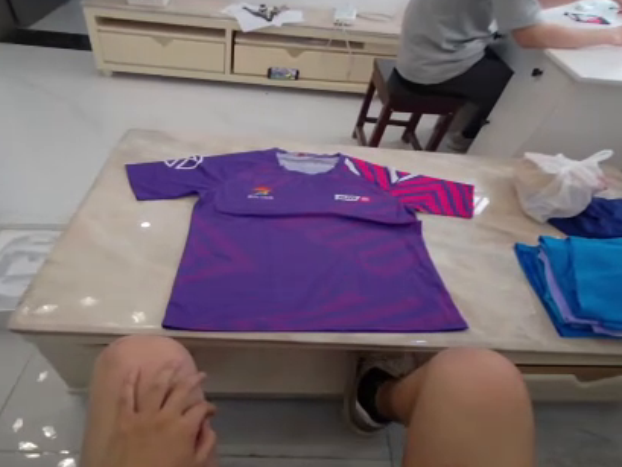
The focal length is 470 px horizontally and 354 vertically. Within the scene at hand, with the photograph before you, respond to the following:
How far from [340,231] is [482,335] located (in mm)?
349

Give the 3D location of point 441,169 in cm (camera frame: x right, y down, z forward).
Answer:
(33.0, -21.9, 119.3)

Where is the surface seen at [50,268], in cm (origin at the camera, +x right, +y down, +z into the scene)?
(-43.1, 7.4, 78.2)

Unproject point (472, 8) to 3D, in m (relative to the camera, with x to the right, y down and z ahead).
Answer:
(0.474, -0.881, 1.337)

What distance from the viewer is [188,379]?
56.5 cm

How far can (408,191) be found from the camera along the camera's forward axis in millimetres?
1093

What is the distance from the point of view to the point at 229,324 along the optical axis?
76.5 cm

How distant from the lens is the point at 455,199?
43.28 inches

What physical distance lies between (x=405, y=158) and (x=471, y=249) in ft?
1.275

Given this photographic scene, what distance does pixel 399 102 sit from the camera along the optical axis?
1.687 m

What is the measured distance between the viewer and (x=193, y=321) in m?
0.756

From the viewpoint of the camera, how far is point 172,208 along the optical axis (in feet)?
3.071

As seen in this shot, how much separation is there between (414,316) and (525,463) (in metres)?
0.348

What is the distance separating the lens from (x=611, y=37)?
130.8 cm

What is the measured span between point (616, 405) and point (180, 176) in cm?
133.2

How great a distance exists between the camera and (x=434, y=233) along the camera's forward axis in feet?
3.407
